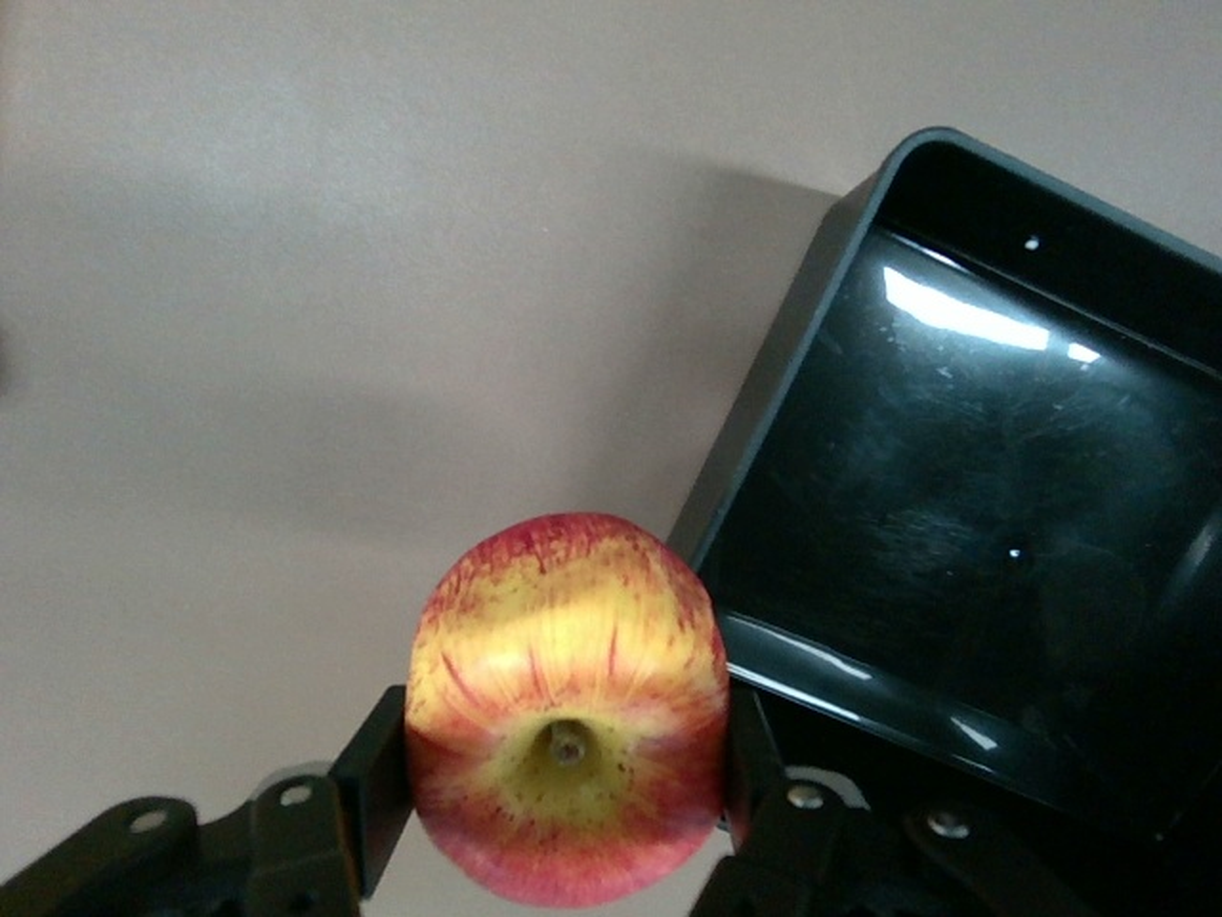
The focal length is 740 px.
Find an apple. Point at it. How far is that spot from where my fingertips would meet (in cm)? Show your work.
Where the fingertips would meet: pixel (570, 746), depth ≈ 16.4 cm
Apple: pixel (566, 715), depth ≈ 13.2 cm
Forward = object depth − fingertip depth = 13.2 − 16.4 = -3.2 cm
Right of the fingertips ≈ 0.1 cm
Down from the fingertips ≈ -1.8 cm
Total distance = √(forward² + right² + down²) = √((-3.2)² + 0.1² + (-1.8)²) = 3.7 cm
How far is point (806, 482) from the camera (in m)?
0.340
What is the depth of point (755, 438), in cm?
23.6
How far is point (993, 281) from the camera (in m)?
0.314
